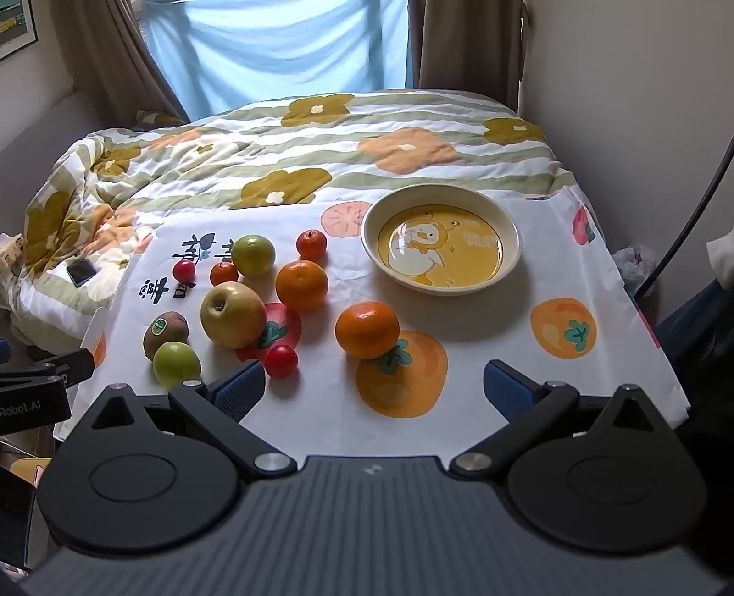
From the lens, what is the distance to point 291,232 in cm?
47.3

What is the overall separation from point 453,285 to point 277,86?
5.090 feet

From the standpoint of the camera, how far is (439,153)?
93.5cm

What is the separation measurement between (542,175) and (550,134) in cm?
52.8

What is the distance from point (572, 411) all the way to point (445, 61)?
5.260 feet

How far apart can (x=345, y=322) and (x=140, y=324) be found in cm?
29.0

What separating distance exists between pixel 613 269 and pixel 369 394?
1.025ft

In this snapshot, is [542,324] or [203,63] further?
[203,63]

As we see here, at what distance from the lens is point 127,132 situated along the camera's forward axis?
1.215 metres

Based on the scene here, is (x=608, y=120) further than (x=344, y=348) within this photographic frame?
Yes

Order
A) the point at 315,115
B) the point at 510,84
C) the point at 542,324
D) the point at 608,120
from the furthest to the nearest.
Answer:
the point at 510,84 → the point at 315,115 → the point at 608,120 → the point at 542,324

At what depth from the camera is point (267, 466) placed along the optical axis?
0.182 feet

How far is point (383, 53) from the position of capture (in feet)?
4.572

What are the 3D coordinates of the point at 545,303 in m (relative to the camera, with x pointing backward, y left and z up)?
(-0.369, -0.207, -0.026)

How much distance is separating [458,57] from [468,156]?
2.386 ft

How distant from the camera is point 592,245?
0.382m

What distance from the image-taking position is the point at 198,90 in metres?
1.405

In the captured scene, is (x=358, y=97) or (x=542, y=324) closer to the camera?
(x=542, y=324)

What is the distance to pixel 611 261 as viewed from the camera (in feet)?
1.124

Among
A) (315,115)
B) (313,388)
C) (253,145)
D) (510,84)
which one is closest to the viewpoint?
(313,388)

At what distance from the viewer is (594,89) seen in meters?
0.795

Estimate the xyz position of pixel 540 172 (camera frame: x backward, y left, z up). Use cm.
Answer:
(-81.6, -46.2, 29.8)

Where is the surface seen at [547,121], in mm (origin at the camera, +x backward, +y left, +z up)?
(-1142, -717, 647)
